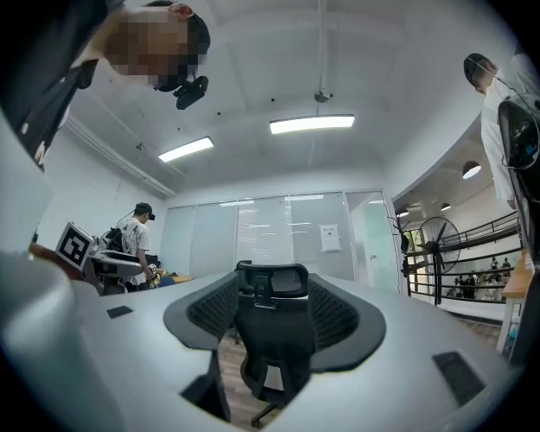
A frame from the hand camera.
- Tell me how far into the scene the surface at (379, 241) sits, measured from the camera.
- 74.9 in.
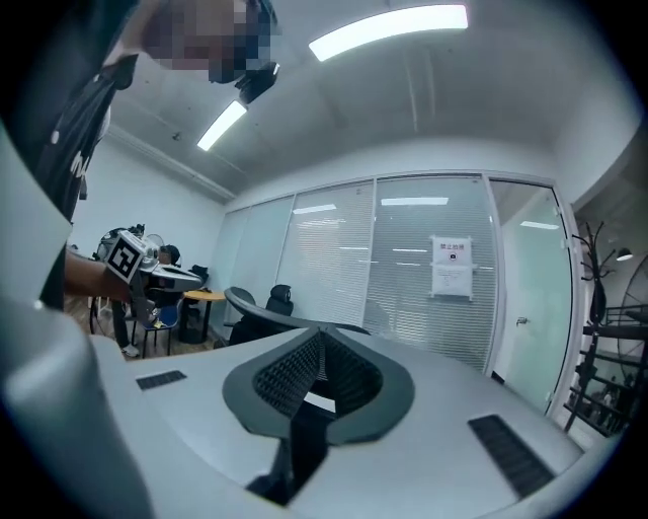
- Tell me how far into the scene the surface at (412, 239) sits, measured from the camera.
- 45.0 in.
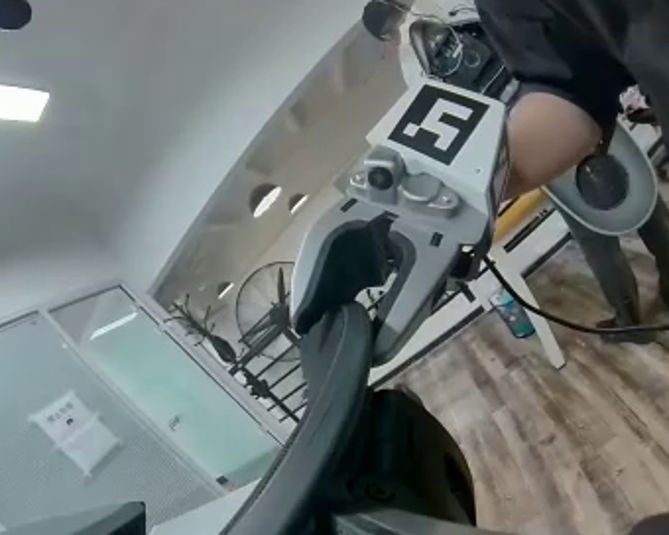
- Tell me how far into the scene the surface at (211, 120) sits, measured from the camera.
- 85.1 in.
